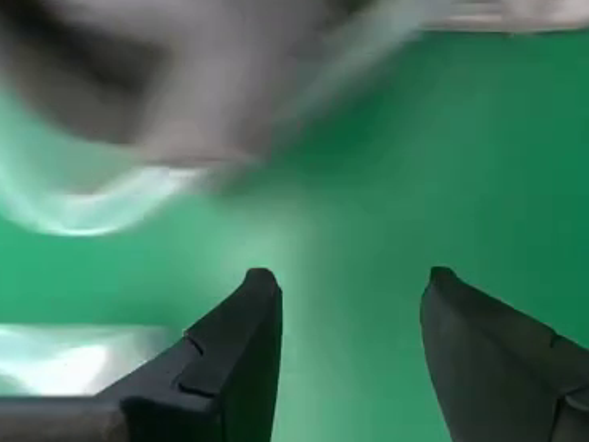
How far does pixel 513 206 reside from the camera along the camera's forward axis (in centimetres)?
28.7

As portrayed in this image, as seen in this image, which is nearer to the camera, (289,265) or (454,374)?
(454,374)

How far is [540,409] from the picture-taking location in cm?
6.2

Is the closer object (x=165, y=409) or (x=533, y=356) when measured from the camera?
(x=165, y=409)

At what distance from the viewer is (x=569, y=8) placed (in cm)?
28.1

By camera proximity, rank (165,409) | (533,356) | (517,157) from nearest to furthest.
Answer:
(165,409), (533,356), (517,157)

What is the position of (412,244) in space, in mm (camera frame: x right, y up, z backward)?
(67, -13, -293)

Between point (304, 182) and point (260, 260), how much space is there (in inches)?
2.05

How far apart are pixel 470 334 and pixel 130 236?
0.870 feet

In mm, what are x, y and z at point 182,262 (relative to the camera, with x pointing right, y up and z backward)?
(-66, -25, -309)

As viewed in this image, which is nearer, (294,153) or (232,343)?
(232,343)

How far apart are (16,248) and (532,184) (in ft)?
1.017

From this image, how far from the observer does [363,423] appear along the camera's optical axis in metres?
0.293

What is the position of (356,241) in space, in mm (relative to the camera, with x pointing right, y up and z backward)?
(36, -12, -297)

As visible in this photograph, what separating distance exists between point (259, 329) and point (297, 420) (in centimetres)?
24.2

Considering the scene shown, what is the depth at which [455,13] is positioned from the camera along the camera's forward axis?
0.288 m

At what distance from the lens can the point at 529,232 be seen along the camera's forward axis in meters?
0.286

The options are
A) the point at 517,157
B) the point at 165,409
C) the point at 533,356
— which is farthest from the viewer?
the point at 517,157

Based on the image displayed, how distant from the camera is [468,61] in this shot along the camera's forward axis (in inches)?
11.53

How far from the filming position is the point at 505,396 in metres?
0.071

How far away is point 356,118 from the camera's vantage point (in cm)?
30.0

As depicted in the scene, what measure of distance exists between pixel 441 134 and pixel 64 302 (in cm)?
24.6

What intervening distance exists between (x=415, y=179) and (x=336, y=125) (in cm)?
5.6
